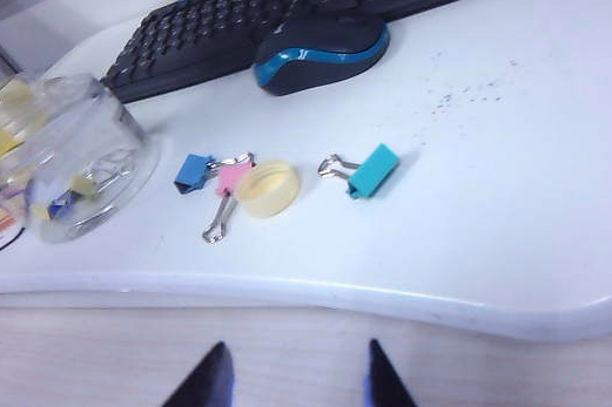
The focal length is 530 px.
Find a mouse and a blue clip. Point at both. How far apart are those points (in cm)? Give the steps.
Mouse: pixel (317, 48), depth: about 33.9 cm
Blue clip: pixel (197, 168), depth: about 33.2 cm
Difference across the image: about 10.6 cm
Depth difference = 33.9 - 33.2 = 0.7 cm
Straight-line distance = sqrt(difference across the image^2 + depth difference^2) = sqrt(10.6^2 + 0.7^2) = 10.6 cm
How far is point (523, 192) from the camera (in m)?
0.21
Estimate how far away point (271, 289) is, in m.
0.24
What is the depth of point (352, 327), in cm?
27.1
